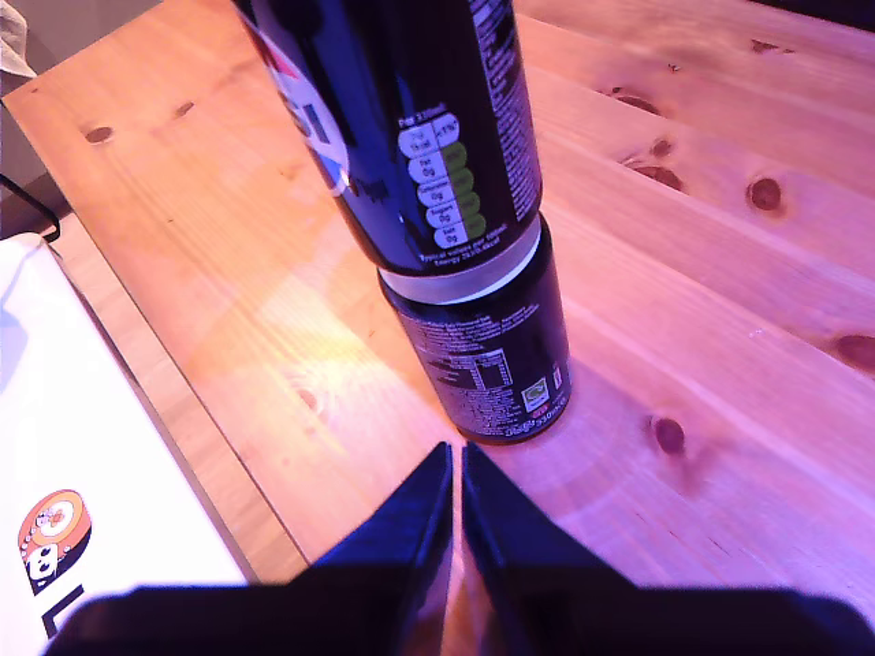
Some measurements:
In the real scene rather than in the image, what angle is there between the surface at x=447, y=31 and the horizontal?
around 81 degrees
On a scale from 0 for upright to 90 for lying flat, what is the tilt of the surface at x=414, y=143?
around 1 degree
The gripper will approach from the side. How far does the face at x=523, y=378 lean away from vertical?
around 2 degrees
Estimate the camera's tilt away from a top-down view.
around 40 degrees
